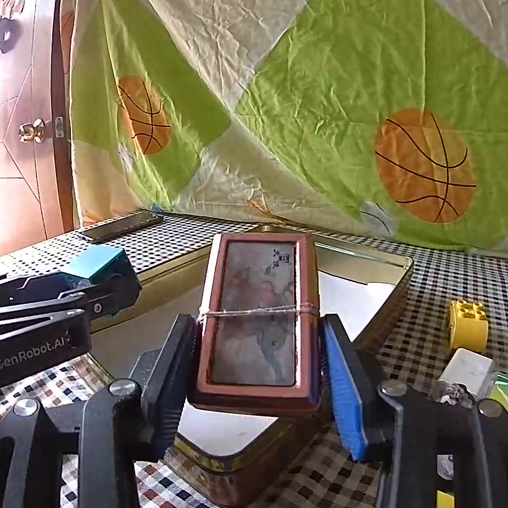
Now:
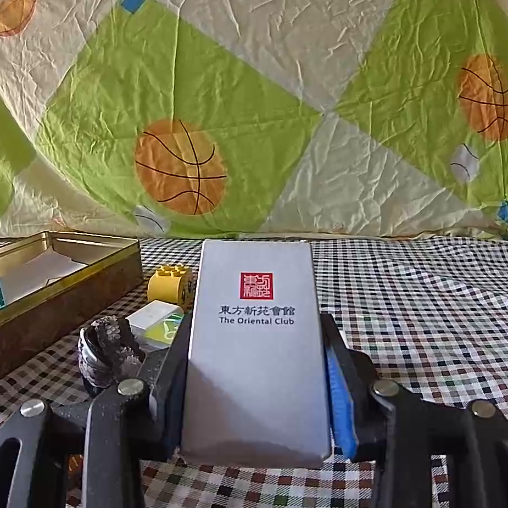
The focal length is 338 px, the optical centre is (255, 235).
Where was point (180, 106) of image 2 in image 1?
[432, 98]
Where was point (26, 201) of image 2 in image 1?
[216, 176]
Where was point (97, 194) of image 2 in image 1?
[316, 180]
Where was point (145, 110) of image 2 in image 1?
[389, 94]
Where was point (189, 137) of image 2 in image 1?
[441, 134]
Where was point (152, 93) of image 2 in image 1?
[398, 75]
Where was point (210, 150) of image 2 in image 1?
[462, 153]
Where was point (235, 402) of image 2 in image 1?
out of view
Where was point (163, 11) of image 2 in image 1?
out of view
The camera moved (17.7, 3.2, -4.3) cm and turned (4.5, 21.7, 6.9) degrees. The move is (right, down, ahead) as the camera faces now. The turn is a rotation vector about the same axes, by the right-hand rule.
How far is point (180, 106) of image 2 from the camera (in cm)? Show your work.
Match in image 1: (432, 98)
Lens distortion: too large to triangulate
Estimated depth ≈ 50.6 cm
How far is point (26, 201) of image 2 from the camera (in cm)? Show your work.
Match in image 1: (216, 176)
Lens distortion: too large to triangulate
Estimated depth ≈ 57.9 cm
